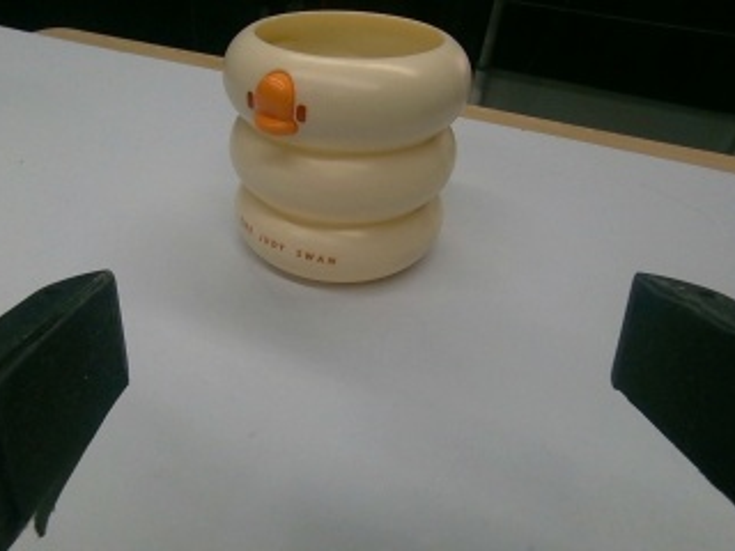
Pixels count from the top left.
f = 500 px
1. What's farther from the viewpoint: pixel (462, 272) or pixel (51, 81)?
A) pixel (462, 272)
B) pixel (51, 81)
B
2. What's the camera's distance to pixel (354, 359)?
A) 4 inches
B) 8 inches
B
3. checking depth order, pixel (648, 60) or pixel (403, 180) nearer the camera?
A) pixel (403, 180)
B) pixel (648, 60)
A
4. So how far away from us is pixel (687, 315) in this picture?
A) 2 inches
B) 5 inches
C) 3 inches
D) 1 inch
C
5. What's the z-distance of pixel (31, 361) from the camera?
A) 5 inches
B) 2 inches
B
